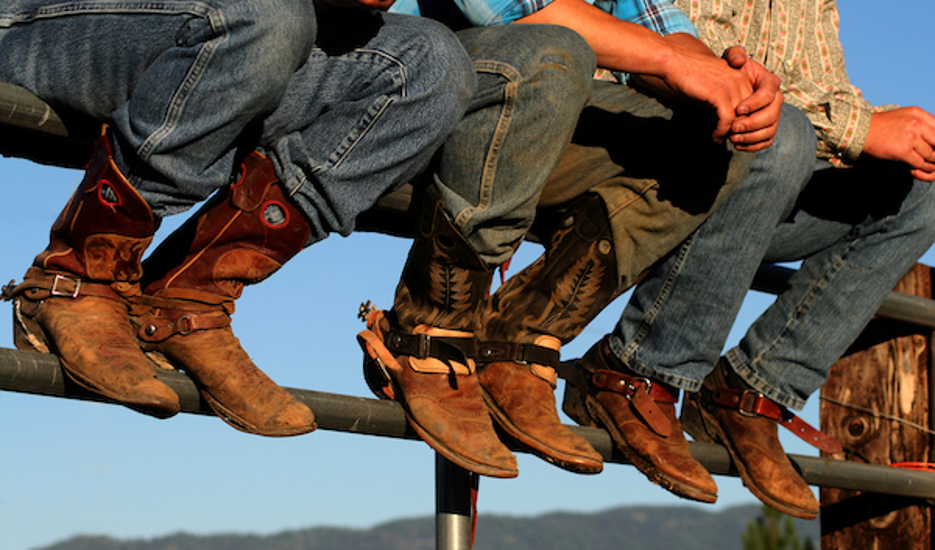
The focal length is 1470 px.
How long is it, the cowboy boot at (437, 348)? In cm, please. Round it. 37
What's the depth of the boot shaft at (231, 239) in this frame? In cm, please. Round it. 186
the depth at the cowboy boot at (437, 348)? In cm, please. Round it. 201
